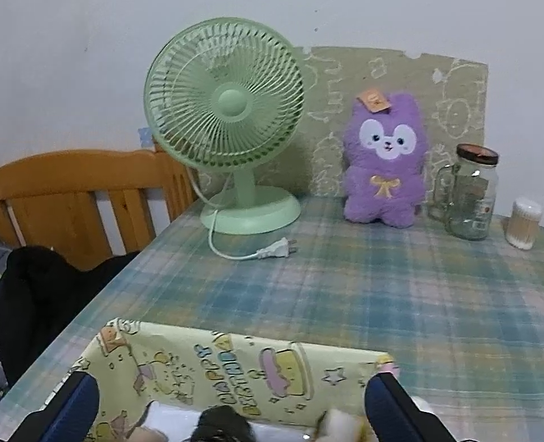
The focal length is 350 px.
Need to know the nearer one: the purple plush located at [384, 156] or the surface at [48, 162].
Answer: The purple plush located at [384, 156].
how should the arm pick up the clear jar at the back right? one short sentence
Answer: Grip it gently by the handle or around the body and keep it upright, since it looks like glass.
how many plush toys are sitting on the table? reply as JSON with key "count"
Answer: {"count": 1}
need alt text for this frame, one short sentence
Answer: A green fan, a purple plush toy and a clear jar stand on a plaid-covered table behind an open cartoon-print box.
